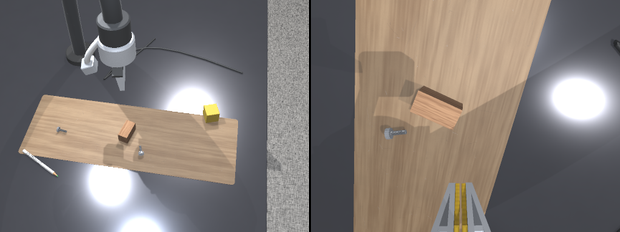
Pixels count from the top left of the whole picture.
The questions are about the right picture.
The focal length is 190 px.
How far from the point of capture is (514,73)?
22.1 cm

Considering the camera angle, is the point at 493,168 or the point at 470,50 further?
the point at 493,168

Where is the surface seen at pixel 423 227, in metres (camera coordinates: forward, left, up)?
(0.302, 0.067, -0.179)

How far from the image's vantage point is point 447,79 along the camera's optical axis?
8.81 inches

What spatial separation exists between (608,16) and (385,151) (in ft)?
1.015

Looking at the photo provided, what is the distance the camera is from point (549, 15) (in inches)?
7.95

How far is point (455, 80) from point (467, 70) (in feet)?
0.062

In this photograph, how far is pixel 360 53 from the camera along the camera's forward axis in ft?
0.701

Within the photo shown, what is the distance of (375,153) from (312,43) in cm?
14.8

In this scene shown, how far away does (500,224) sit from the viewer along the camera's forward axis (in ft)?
0.988

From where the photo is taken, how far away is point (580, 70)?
0.726 feet

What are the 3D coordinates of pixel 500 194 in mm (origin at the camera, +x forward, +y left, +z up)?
(281, -53, -118)

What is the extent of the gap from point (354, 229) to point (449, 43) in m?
0.322

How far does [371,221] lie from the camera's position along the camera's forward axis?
29.8cm

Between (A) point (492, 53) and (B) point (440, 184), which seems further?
(B) point (440, 184)

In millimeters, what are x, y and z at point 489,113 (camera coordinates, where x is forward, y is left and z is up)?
(238, -30, 4)

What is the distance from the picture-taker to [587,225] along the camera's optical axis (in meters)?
0.302

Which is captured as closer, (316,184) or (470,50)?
(470,50)

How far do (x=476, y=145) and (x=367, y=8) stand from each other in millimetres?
202

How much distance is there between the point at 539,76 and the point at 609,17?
0.092 metres

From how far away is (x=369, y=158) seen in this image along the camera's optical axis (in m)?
0.259
